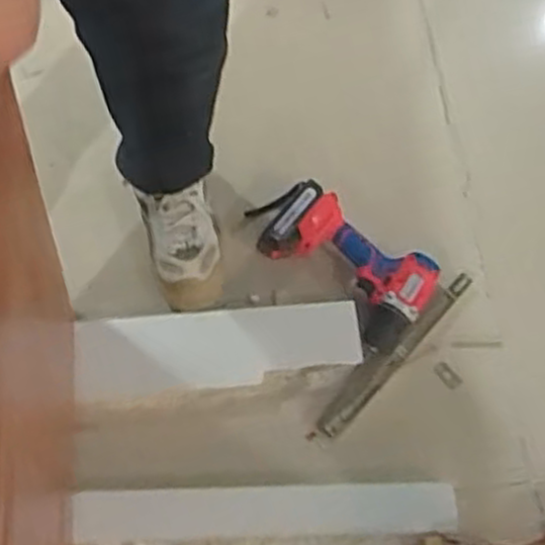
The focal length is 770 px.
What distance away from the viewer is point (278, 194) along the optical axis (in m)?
1.15

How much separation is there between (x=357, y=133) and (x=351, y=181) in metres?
0.08

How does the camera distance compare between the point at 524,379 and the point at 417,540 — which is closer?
the point at 417,540

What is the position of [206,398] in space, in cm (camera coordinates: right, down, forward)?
(-9.1, 17.0, 105.9)

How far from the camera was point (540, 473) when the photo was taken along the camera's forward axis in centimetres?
108.4

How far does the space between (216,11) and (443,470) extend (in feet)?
2.19

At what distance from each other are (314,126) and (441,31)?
0.941 feet

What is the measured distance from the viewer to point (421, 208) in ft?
3.82

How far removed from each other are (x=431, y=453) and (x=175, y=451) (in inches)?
13.46

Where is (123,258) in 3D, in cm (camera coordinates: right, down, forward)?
(-22.1, -2.1, 112.1)

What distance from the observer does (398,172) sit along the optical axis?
1.19 m

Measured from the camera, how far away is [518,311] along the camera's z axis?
3.764ft

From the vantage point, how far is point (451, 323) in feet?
3.69

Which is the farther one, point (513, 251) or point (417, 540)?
point (513, 251)

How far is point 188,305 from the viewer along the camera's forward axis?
3.539ft

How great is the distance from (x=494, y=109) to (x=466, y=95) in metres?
0.05

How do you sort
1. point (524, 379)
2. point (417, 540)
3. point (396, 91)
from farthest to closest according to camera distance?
1. point (396, 91)
2. point (524, 379)
3. point (417, 540)

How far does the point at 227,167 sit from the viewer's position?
3.807ft

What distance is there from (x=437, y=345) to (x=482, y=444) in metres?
0.14

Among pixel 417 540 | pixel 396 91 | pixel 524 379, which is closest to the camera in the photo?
pixel 417 540

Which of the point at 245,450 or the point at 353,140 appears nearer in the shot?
the point at 245,450

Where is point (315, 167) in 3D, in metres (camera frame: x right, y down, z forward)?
(0.066, -0.163, 1.184)

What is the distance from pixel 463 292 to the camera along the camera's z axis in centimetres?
113.6
